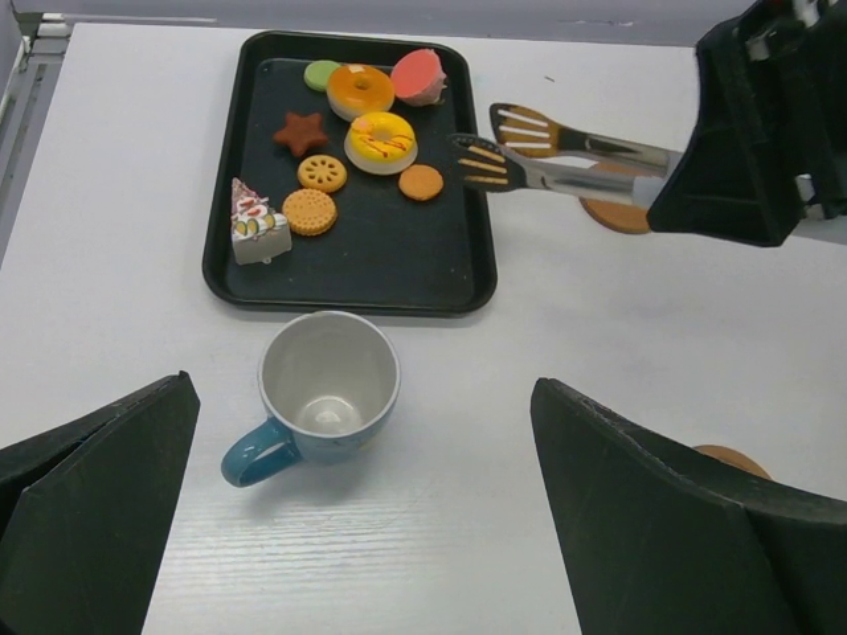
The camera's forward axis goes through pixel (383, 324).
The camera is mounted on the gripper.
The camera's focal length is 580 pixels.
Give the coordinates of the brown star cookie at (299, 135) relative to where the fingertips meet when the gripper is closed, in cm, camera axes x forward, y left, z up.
[39.5, 7.5, 19.6]

